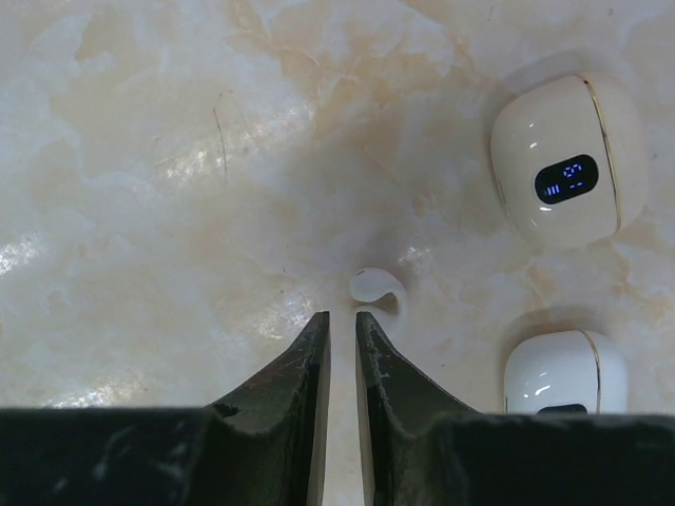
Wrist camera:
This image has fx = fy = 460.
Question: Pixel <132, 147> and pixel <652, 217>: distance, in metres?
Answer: My estimate is 0.187 metres.

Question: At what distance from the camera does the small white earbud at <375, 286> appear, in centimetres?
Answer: That's 17.0 centimetres.

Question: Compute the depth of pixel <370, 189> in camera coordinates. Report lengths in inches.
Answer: Roughly 6.3 inches.

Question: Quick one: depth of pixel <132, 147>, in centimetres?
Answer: 15.7 centimetres or so.

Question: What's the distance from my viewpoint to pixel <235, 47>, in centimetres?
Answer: Roughly 14.6 centimetres.

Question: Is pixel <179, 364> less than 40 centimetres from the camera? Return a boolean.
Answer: true

